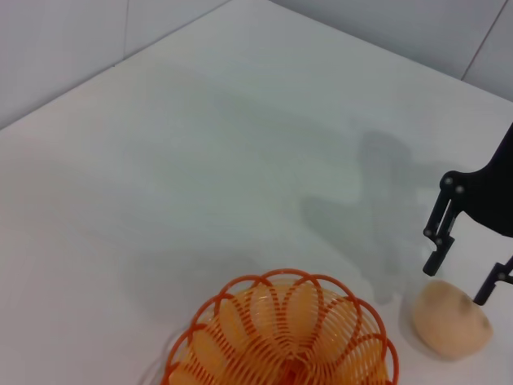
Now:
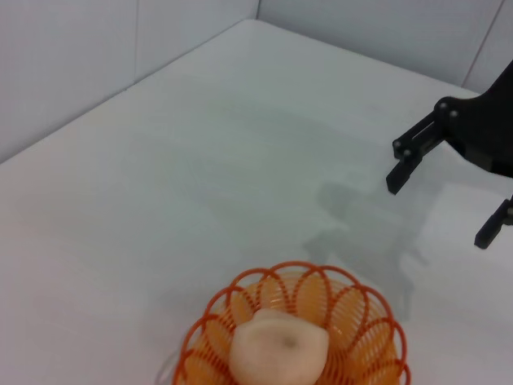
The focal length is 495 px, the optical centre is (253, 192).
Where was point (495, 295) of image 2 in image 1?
[484, 306]
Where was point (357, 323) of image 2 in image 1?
[348, 336]
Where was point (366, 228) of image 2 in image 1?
[358, 229]
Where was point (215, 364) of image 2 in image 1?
[201, 376]
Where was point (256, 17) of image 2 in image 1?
out of view
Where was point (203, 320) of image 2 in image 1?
[190, 332]
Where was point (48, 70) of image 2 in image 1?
[34, 43]
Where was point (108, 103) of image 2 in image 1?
[97, 79]
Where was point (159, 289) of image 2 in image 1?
[144, 288]
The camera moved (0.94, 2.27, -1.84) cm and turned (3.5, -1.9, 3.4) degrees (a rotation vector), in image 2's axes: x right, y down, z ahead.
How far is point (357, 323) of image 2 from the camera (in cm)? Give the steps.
Same point in image 1: (348, 336)
Lens distortion: small
With the camera's turn undone = (348, 336) rotated by (-3.5, 1.9, -3.4) degrees = (377, 364)
Shift in y = 364 - 323 = 41 px
Pixels from centre = 364 - 192 = 172 px
Depth = (focal length · move down - pixels from centre · move ahead) / shift = (495 · 2.27 - 172 · (-1.84)) / 41 = (1123.65 - (-316.48)) / 41 = 1440.13 / 41 = 35.1 cm
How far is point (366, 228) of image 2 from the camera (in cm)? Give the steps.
Same point in image 1: (358, 229)
Lens distortion: small
With the camera's turn undone = (358, 229) rotated by (-3.5, 1.9, -3.4) degrees = (379, 253)
Shift in y = 253 - 228 = 25 px
Pixels from centre = 253 - 192 = 61 px
Depth = (focal length · move down - pixels from centre · move ahead) / shift = (495 · 2.27 - 61 · (-1.84)) / 25 = (1123.65 - (-112.24)) / 25 = 1235.89 / 25 = 49.4 cm
